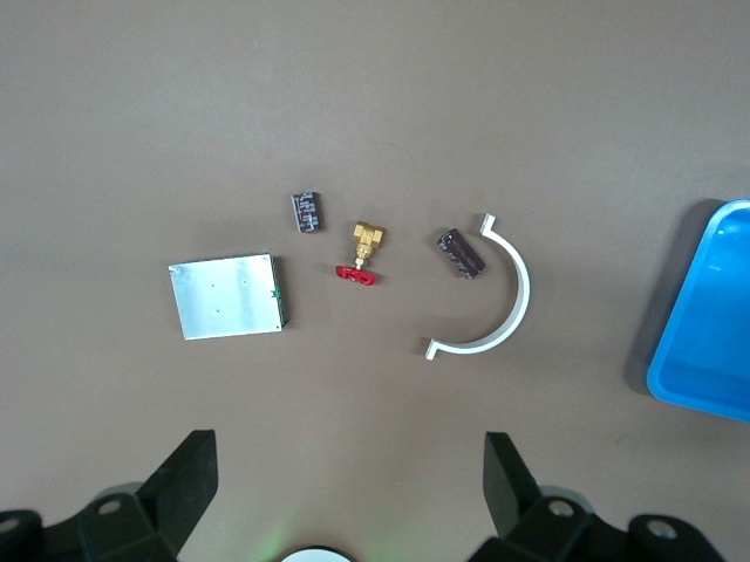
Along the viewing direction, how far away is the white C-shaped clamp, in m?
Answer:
0.576
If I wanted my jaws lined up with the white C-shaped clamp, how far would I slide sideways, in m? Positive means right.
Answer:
0.172
